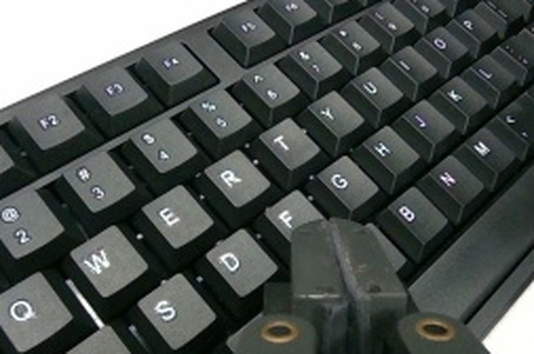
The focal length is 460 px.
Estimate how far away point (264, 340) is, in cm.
6.5
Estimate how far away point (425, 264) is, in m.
0.127
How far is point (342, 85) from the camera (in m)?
0.149
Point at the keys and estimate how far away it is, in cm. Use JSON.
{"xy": [267, 150], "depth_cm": 12.7}
